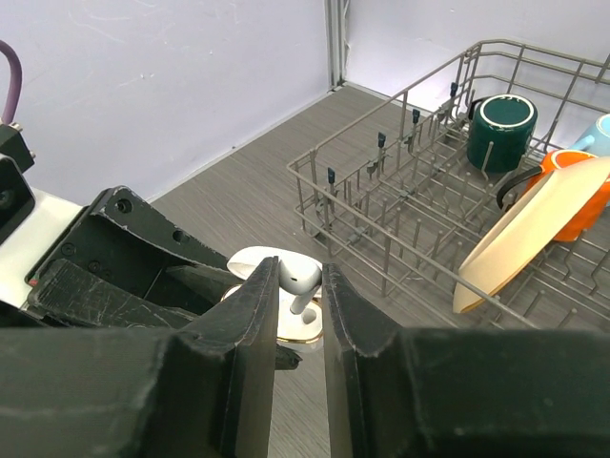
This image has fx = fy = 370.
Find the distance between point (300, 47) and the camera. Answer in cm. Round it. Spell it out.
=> seventy-nine centimetres
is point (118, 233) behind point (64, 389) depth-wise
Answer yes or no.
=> yes
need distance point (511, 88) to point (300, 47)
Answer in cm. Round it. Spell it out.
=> forty-two centimetres
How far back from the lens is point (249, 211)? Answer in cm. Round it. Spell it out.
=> sixty-one centimetres
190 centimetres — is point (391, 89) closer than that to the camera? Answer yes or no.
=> yes
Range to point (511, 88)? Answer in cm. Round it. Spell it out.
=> sixty-three centimetres
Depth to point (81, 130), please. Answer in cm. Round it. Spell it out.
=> fifty-eight centimetres
